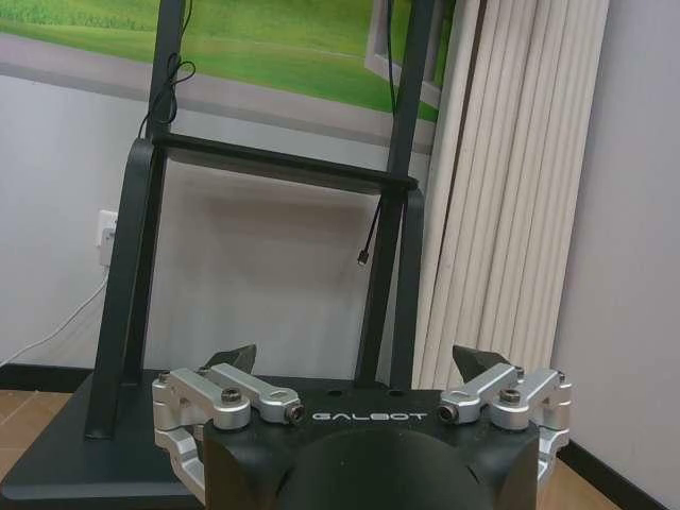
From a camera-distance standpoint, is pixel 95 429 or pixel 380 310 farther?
pixel 380 310

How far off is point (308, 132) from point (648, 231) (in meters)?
0.77

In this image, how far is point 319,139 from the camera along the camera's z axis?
1.01 meters

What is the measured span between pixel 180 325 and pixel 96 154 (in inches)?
16.95

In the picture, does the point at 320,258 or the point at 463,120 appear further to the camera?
the point at 320,258

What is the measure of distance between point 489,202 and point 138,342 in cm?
82.4

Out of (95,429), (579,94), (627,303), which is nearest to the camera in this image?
(95,429)

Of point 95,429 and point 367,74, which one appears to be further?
point 367,74

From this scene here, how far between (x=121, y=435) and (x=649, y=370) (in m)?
0.99

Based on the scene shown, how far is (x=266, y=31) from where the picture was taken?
95.6cm

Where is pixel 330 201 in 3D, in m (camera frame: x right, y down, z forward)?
(-0.011, -0.141, 1.033)

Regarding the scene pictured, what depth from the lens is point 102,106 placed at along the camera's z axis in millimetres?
906

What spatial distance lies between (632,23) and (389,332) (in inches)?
35.81

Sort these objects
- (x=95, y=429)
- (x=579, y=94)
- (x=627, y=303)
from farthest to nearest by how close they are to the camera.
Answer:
(x=579, y=94)
(x=627, y=303)
(x=95, y=429)

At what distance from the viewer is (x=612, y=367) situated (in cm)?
89.9

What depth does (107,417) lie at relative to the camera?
2.160 feet

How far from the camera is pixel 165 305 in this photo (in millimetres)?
981

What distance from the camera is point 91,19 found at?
34.76 inches

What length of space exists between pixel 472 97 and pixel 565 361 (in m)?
0.68

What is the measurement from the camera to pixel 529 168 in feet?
3.17

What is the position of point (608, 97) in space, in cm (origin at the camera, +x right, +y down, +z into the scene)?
(65.3, -38.6, 98.4)

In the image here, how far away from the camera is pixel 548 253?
3.280ft

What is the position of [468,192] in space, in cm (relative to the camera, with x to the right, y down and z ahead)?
(30.1, -14.9, 94.3)
